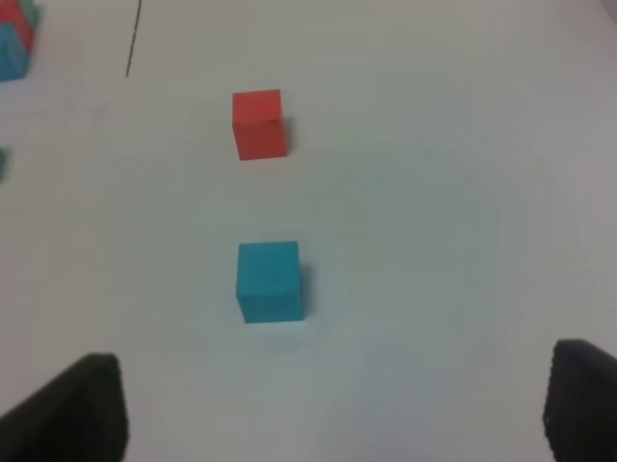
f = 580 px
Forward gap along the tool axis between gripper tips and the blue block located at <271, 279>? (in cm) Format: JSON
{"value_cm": 22.9}
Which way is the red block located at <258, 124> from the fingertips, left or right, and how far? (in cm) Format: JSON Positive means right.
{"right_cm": -4.0}
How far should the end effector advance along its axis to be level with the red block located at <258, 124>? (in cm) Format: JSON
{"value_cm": 35.2}
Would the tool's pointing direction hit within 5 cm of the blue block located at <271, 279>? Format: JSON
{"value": false}
